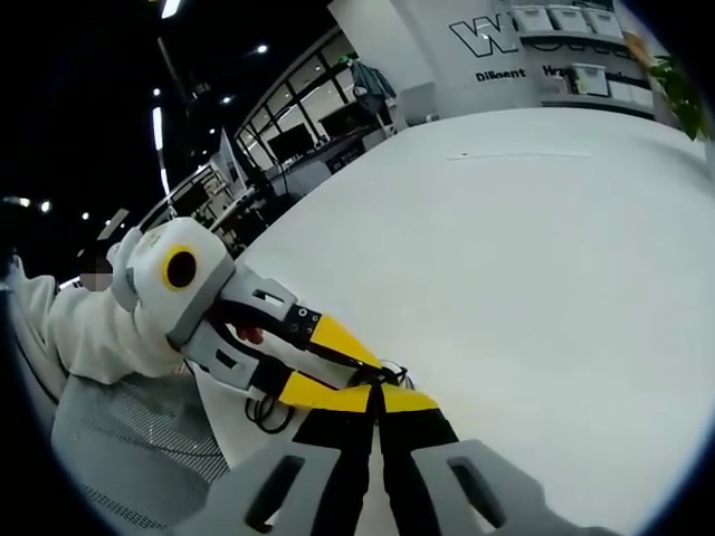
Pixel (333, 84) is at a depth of 2.80 m.
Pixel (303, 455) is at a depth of 0.05 m.
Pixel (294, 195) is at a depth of 2.38 m.
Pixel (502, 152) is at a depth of 0.35 m.
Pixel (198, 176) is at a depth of 4.15 m.
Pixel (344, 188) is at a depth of 0.56 m.
